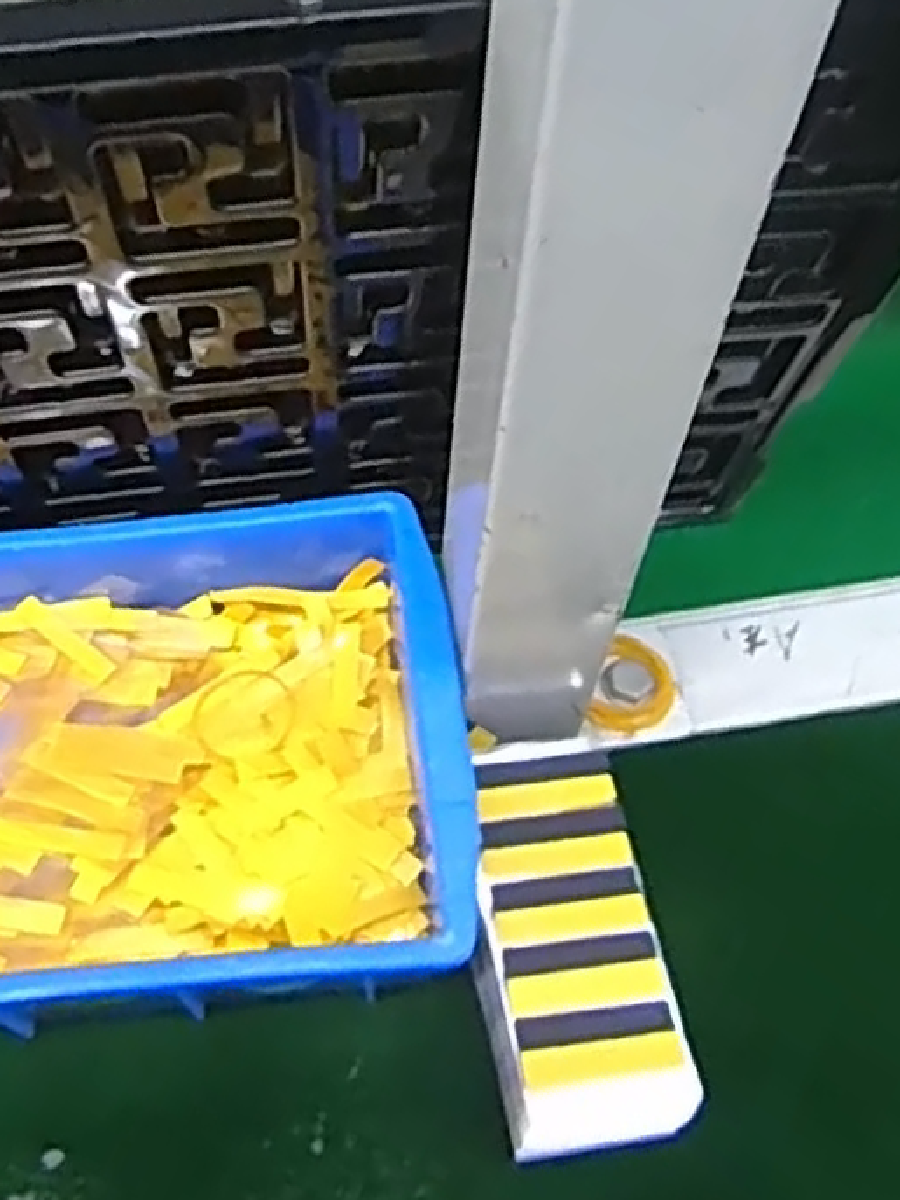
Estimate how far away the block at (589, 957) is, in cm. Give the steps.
Opposite edges: (524, 758), (612, 1149)
Physical size ≈ 10.9 cm
Apparent size = √((612 − 524)² + (1149 − 758)²) = 401 px
Focal length ≈ 1140 px
Distance from the camera = focal length × physical size / apparent size = 1140 × 10.9 / 401 = 31.0 cm
